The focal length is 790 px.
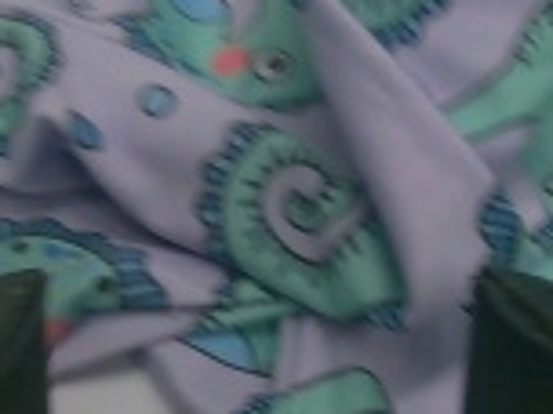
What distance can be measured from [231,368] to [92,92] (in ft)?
0.189

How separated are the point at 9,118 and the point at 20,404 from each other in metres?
0.077

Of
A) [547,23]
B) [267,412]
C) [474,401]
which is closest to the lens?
[474,401]

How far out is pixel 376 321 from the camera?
142 mm

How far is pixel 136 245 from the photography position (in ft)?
0.480

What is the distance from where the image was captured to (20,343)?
0.081 m

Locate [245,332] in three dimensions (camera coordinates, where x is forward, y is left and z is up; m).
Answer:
(0.143, 0.006, -0.023)

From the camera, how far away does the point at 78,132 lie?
0.466ft

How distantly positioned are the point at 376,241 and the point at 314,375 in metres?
0.027

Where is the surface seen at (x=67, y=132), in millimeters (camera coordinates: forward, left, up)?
(143, 38, 14)

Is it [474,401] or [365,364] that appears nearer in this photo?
[474,401]

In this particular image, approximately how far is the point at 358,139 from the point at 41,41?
6.5 centimetres

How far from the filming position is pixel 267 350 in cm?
14.2

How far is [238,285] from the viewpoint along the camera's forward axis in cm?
14.6

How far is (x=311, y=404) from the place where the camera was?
13.3 cm

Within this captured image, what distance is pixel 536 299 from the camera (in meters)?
0.092

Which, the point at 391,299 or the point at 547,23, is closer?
the point at 391,299
